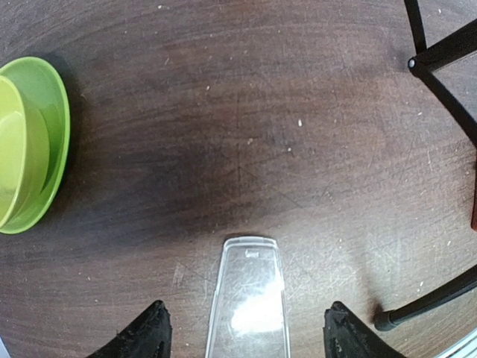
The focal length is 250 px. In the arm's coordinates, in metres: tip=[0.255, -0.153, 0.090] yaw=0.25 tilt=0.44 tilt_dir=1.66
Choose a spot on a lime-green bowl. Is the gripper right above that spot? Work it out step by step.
Lime-green bowl: pixel (32, 152)
Going straight down, the gripper lands at: (238, 260)
Error right in the image ≈ -0.135 m
Error up in the image ≈ 0.074 m
Image right, in the arm's axes = (cos(yaw), sin(yaw)) = (cos(0.25), sin(0.25)) = (0.969, 0.247)
Image up, in the arm's axes = (-sin(yaw), cos(yaw)) = (-0.247, 0.969)
Move = error right × image right + error up × image up = -0.135 × (0.969, 0.247) + 0.074 × (-0.247, 0.969) = (-0.149, 0.038) m
New position = tip + move = (0.255, -0.153) + (-0.149, 0.038) = (0.106, -0.115) m
Length of the move = √((-0.149)² + 0.038²) = 0.154 m
Lined up (within 0.02 m)? 0.154 ≥ 0.02, so no
